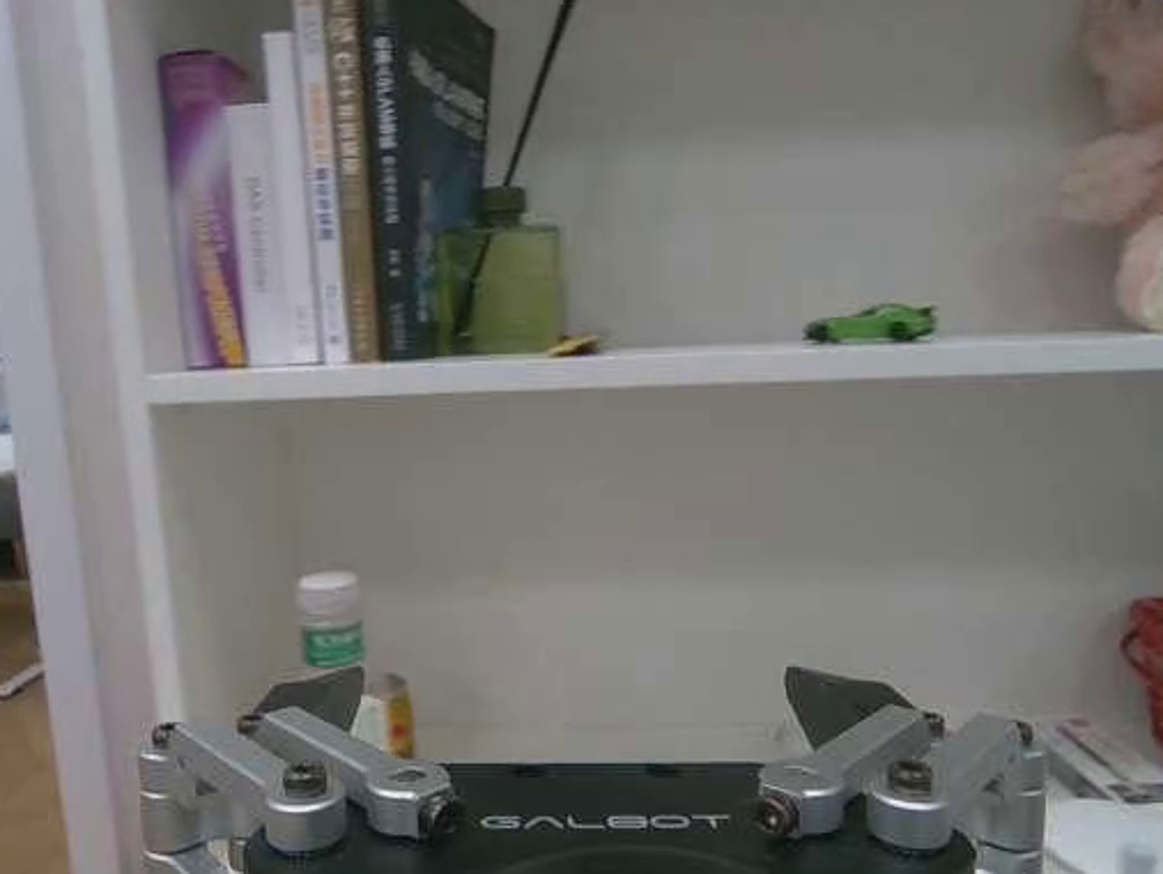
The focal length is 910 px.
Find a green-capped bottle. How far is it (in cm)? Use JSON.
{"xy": [329, 624], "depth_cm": 59.8}
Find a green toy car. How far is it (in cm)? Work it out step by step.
Location: (869, 323)
Edges: (810, 324), (936, 324)
Size in pixels = 936 - 810 = 126 px
Physical size: about 7.8 cm
Distance = focal length * physical size / size in pixels = 910 * 7.8 / 126 = 56.3 cm
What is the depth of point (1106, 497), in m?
0.760
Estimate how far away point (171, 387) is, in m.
0.558
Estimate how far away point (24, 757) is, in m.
2.427
